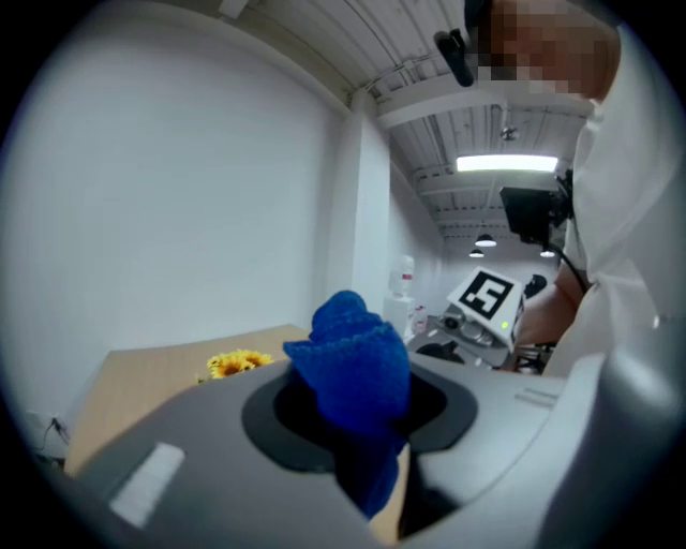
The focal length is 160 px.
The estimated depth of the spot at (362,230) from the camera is 1.2 m.
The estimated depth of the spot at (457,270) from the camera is 3.9 m.
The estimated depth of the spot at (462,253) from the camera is 3.8 m.
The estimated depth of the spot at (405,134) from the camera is 1.7 m.
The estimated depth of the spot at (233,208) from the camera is 0.7 m.
